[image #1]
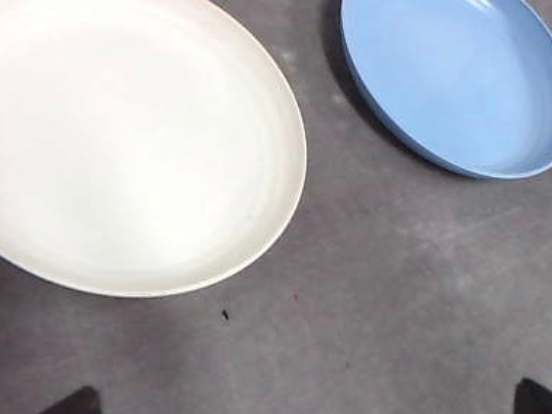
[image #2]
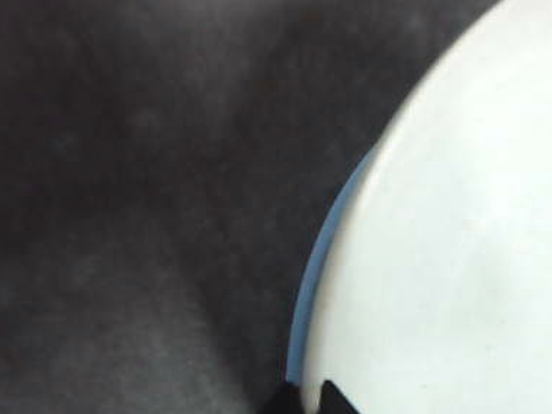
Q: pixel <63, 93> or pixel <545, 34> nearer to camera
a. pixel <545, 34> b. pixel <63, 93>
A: a
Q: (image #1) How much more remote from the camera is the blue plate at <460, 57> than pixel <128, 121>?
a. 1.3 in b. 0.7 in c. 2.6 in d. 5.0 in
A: d
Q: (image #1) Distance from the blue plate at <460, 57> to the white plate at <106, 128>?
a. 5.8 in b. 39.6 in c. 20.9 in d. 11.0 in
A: d
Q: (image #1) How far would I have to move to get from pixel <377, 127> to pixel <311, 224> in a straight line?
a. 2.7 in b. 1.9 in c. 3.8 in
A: c
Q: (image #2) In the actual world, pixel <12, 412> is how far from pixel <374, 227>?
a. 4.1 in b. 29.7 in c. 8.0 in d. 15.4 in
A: a
